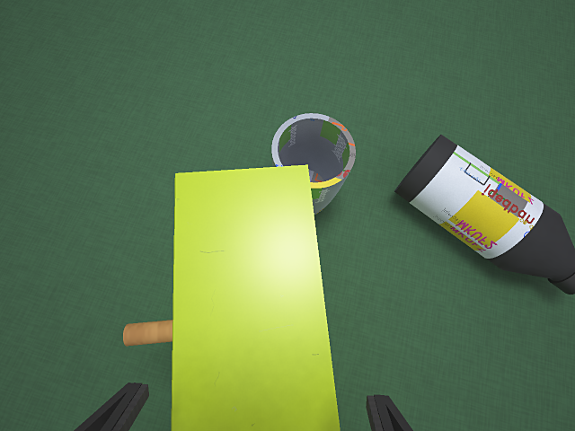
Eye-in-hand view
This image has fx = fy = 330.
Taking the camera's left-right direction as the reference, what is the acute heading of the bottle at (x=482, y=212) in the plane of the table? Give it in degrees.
around 39°
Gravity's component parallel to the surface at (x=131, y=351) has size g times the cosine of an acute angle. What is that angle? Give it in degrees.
around 90°
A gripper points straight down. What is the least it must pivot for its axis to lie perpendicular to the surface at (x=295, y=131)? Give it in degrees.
around 89°
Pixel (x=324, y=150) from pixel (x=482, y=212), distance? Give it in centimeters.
around 12.4 cm
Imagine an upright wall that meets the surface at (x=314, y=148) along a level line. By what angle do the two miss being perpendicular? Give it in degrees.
around 86°
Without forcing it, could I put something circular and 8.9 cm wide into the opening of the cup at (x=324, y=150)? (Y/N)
N
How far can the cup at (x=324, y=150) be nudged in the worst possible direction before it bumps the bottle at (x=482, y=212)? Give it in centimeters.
around 4.7 cm
